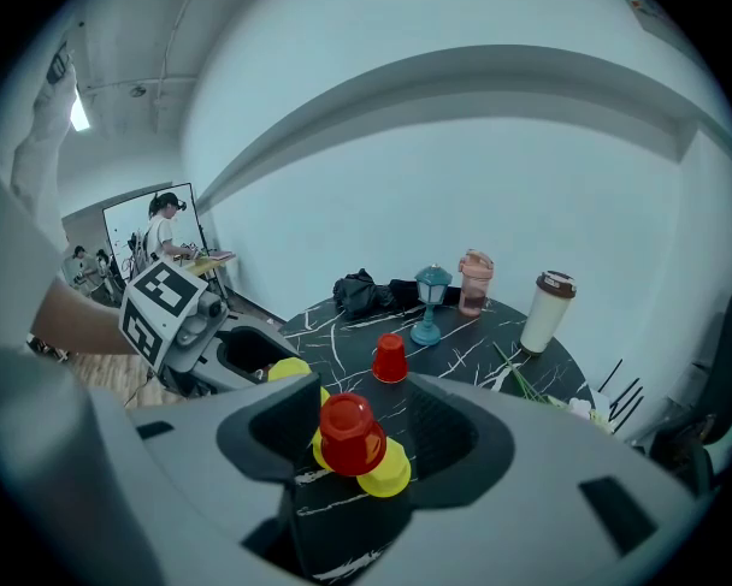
measured depth of the black table @ (477,342) - 40.8cm.
point (312,272) camera depth - 113.0cm.
point (223,182) observed depth - 133.2cm.
3D distance between point (223,182) and the black table @ (477,342) - 227.3cm.
point (323,200) z-depth - 84.4cm.
